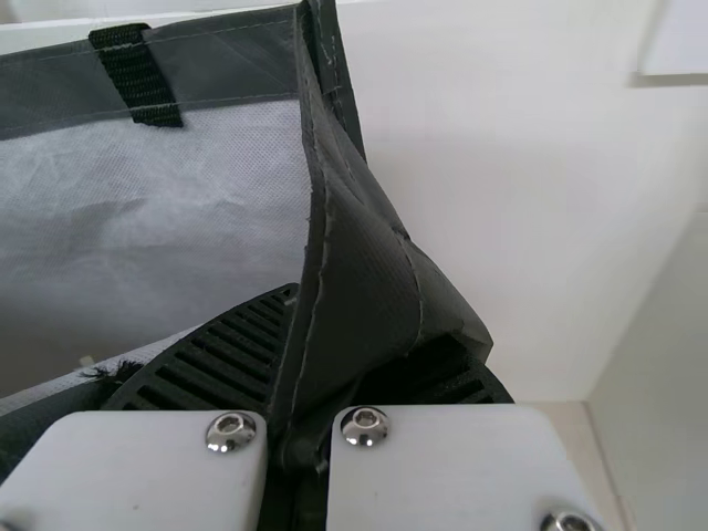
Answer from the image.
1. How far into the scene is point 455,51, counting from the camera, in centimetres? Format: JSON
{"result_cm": 24.3}
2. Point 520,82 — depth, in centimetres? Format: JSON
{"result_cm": 25.2}
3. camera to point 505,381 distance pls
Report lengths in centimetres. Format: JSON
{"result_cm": 46.0}
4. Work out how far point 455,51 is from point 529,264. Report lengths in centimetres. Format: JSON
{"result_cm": 18.3}
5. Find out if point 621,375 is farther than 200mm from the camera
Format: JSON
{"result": true}
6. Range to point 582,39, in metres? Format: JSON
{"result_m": 0.232}
